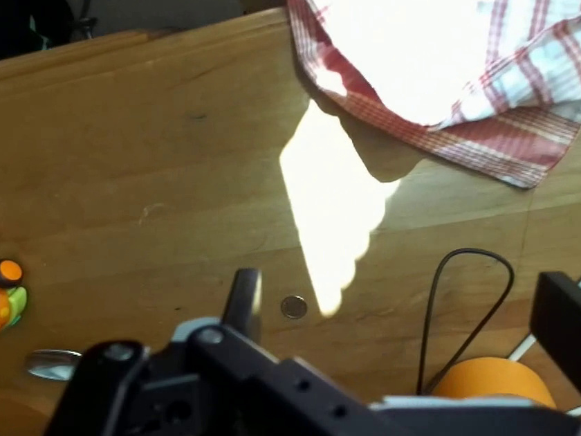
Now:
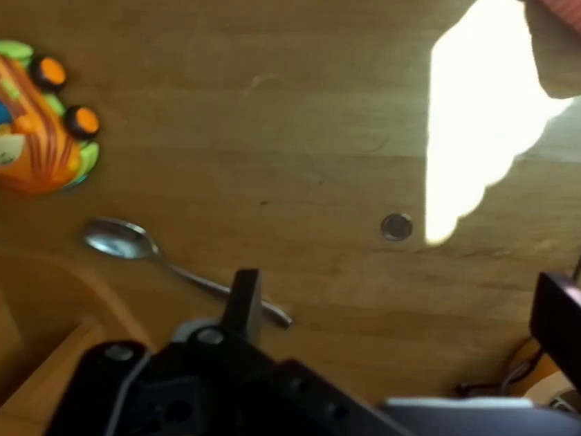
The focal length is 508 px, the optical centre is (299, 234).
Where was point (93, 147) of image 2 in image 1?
[20, 291]
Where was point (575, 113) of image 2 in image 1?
[405, 190]
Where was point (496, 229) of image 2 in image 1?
[376, 292]
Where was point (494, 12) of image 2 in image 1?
[317, 127]
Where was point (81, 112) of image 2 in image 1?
[3, 265]
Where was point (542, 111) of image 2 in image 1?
[379, 194]
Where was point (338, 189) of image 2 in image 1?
hidden
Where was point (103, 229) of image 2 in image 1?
[42, 360]
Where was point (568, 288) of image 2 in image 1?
on the gripper
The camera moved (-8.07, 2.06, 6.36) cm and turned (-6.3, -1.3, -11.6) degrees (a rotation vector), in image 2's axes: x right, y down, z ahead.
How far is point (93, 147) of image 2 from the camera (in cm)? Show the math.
Same point in image 1: (20, 291)
Lens distortion: small
Without the rotation = (20, 291) rotated by (6.3, 1.3, 11.6) degrees = (35, 180)
Parallax in x = 35 − 93 = -58 px
Pixels from centre = 35 − 299 = -264 px
Depth = (focal length × move right − pixels from centre × move ahead) / parallax = (508 × (-8.07) − (-264) × 6.36) / (-58) = (-4099.56 − (-1679.04)) / (-58) = -2420.52 / (-58) = 41.7 cm
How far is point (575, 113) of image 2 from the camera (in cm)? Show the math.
Same point in image 1: (405, 190)
Lens distortion: small
Without the rotation = (405, 190) rotated by (6.3, 1.3, 11.6) degrees = (431, 157)
Parallax in x = 431 − 575 = -144 px
Pixels from centre = 431 − 299 = 132 px
Depth = (focal length × move right − pixels from centre × move ahead) / parallax = (508 × (-8.07) − 132 × 6.36) / (-144) = (-4099.56 − 839.52) / (-144) = -4939.08 / (-144) = 34.3 cm
